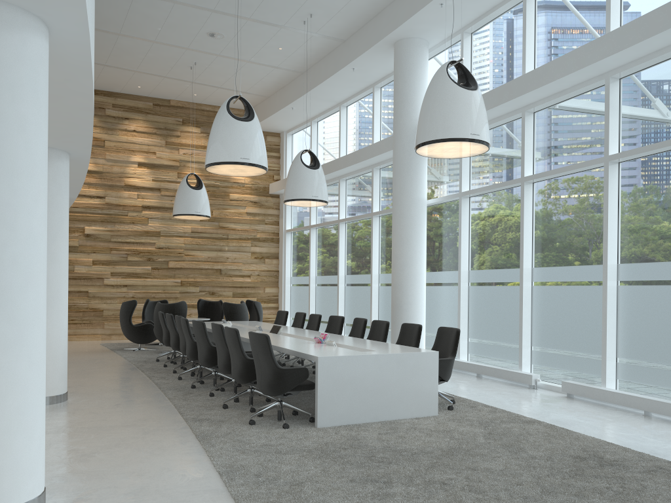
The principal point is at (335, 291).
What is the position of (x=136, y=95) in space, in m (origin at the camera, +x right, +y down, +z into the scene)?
(-5.44, -5.36, 15.90)

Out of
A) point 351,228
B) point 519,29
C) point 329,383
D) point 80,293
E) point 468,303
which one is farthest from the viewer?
point 80,293

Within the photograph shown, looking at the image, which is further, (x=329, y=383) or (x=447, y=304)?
(x=447, y=304)

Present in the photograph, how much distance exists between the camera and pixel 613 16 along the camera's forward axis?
24.7 feet

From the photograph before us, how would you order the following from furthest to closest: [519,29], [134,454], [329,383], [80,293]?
[80,293] → [519,29] → [329,383] → [134,454]

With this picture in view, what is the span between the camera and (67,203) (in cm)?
726

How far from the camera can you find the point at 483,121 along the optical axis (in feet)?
21.6

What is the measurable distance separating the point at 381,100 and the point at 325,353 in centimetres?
872

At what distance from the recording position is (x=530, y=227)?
9016 mm

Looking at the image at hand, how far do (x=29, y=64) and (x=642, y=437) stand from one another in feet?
19.9

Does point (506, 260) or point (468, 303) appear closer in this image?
point (506, 260)

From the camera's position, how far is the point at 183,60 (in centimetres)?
1346

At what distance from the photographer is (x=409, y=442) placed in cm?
539

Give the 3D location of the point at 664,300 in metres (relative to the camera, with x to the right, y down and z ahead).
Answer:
(3.92, 0.10, 6.93)

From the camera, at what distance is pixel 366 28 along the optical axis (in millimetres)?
11493

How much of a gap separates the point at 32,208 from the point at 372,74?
10.4 m

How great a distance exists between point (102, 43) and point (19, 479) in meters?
11.6

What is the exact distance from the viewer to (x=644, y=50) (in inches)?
269

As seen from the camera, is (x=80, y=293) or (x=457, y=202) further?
(x=80, y=293)

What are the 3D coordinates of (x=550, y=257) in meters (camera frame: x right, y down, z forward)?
(3.21, -0.52, 8.68)

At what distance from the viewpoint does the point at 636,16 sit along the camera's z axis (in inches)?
289

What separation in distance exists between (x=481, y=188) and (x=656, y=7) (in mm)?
3590

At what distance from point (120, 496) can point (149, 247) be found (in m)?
12.9
